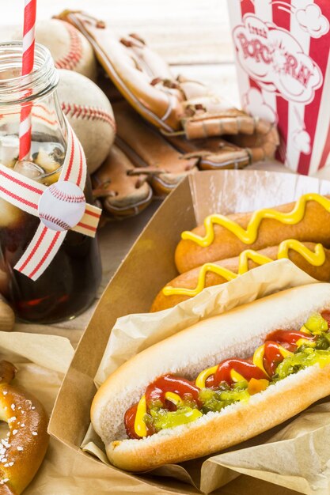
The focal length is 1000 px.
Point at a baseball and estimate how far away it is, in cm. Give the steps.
Position in the image: (87, 115)
Endpoints: (70, 70), (104, 160)
Size in the image = √((104 - 70)² + (160 - 70)²) = 96 px
True size ≈ 7.5 cm
Depth = focal length × true size / size in the image = 1000 × 7.5 / 96 = 78.1 cm
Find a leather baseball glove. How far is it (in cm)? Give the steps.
Position in the image: (169, 91)
Endpoints: (58, 17), (272, 156)
Size in the image = √((272 - 58)² + (156 - 17)²) = 255 px
True size ≈ 21.4 cm
Depth = focal length × true size / size in the image = 1000 × 21.4 / 255 = 83.9 cm
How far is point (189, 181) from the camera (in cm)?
75.9
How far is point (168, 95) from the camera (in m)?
0.841
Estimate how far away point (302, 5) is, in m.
0.706
